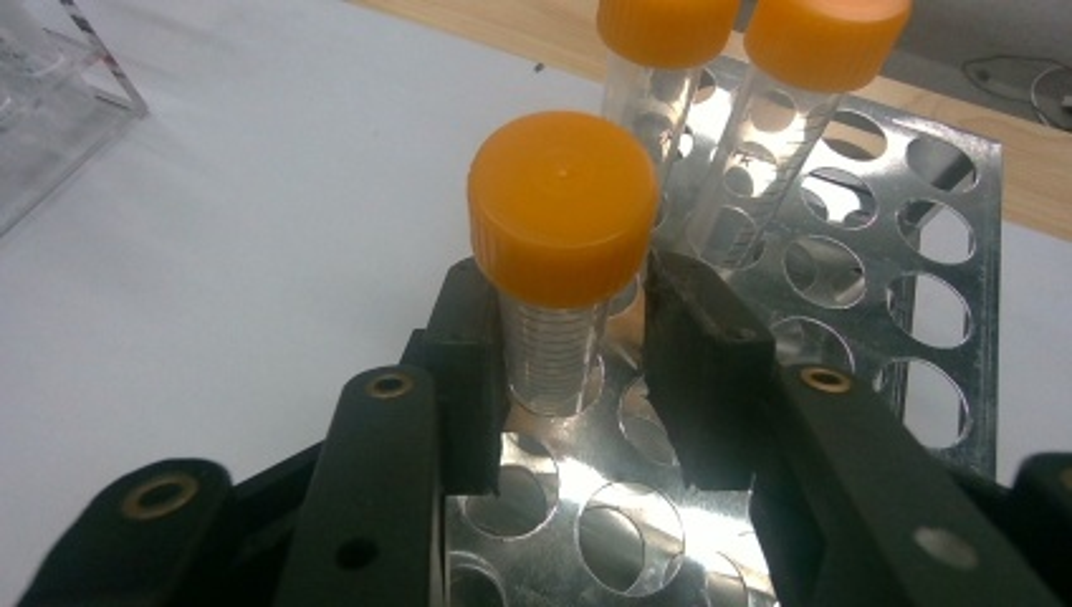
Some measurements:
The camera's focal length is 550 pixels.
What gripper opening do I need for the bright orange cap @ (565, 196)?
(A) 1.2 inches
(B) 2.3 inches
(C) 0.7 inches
(C)

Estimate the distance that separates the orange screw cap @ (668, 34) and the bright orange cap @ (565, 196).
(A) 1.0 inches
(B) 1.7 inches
(B)

